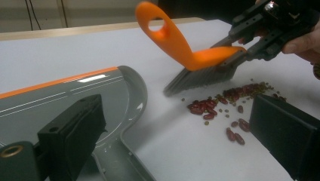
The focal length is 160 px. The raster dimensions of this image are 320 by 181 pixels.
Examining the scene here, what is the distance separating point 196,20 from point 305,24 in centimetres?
51.7

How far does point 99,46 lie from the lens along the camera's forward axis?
33.7 cm

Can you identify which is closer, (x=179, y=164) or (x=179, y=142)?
(x=179, y=164)

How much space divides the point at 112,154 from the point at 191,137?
91 millimetres

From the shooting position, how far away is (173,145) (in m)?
0.184

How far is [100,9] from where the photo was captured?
137.9cm

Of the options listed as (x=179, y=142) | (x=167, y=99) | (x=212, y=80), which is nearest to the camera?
(x=179, y=142)

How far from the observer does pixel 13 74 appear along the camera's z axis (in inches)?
9.10

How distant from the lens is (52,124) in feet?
0.206

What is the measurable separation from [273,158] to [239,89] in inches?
5.08

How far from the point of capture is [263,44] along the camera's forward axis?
0.688ft

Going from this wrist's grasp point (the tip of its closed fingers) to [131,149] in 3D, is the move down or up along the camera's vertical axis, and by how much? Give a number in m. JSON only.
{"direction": "down", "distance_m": 0.053}

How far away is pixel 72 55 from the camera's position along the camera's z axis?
29.5 centimetres

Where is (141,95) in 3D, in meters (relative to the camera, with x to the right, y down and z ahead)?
(-0.026, 0.007, 0.228)

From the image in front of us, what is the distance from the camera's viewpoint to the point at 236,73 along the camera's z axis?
333 millimetres

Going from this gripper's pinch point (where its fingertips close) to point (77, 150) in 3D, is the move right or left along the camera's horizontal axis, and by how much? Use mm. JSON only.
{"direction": "left", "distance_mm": 43}

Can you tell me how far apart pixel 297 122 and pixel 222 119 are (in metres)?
0.166

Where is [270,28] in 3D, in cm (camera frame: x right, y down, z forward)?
(15.3, -8.6, 22.4)

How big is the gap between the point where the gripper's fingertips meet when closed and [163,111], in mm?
111

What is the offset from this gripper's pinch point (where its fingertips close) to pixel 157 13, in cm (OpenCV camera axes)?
(-1.2, -7.4, 2.8)

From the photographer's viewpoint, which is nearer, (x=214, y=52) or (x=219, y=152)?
(x=219, y=152)

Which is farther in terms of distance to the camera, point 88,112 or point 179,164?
point 179,164

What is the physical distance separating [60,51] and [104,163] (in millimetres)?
240

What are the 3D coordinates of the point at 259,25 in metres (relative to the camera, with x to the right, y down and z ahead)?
(0.141, -0.093, 0.230)

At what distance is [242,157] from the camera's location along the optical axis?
18.5 cm

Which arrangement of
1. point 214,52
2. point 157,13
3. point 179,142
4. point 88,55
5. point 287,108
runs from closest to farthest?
1. point 287,108
2. point 157,13
3. point 179,142
4. point 214,52
5. point 88,55

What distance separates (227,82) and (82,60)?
264 millimetres
